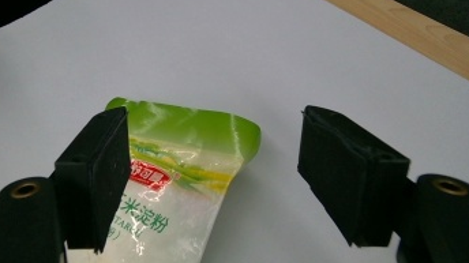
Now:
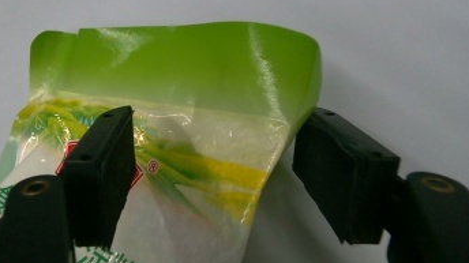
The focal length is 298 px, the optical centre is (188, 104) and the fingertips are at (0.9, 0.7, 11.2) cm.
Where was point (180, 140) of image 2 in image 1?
[193, 163]
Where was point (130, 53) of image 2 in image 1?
[166, 118]
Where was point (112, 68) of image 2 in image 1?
[155, 124]
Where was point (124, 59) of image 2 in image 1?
[163, 120]
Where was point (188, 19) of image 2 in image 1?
[198, 102]
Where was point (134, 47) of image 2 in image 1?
[169, 115]
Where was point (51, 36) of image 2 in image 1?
[119, 100]
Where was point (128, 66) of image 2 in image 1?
[165, 124]
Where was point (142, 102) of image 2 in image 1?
[173, 144]
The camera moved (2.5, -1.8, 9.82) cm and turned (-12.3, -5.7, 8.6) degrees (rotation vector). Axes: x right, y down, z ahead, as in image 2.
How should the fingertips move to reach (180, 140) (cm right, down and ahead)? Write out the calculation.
In image 1: (193, 163)
Lens distortion: small
Corrected for the turn = (193, 163) rotated by (12.3, 5.7, -8.6) degrees = (226, 95)
Parallax in x = 226 − 180 = 46 px
Pixels from centre = 226 − 188 = 38 px
Depth = (focal length × move right − pixels from centre × move ahead) / parallax = (298 × 2.5 − 38 × 9.82) / 46 = (745 − 373.16) / 46 = 371.84 / 46 = 8.1 cm
Right of the camera = (x − centre x) × depth / focal length = (180 − 188) × 8.1 / 298 = -0.2 cm
Down from the camera = (y − centre y) × depth / focal length = (140 − 104) × 8.1 / 298 = 1.0 cm
Offset = (right, down, depth) − fingertips = (-0.2, 1.0, 8.1) − (0.9, 0.7, 11.2) = (-1.1, 0.3, -3.1) cm
Between the fingers? maybe
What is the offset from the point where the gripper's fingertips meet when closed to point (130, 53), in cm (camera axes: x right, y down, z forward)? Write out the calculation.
In image 1: (166, 118)
Lens distortion: small
Corrected for the turn = (166, 118) rotated by (12.3, 5.7, -8.6) degrees = (193, 55)
Parallax in x = 193 − 130 = 63 px
Pixels from centre = 193 − 188 = 5 px
Depth = (focal length × move right − pixels from centre × move ahead) / parallax = (298 × 2.5 − 5 × 9.82) / 63 = (745 − 49.1) / 63 = 695.9 / 63 = 11.0 cm
Right of the camera = (x − centre x) × depth / focal length = (130 − 188) × 11.0 / 298 = -2.1 cm
Down from the camera = (y − centre y) × depth / focal length = (53 − 104) × 11.0 / 298 = -1.9 cm
Offset = (right, down, depth) − fingertips = (-2.1, -1.9, 11.0) − (0.9, 0.7, 11.2) = (-3.0, -2.6, -0.2) cm
Between the fingers? no
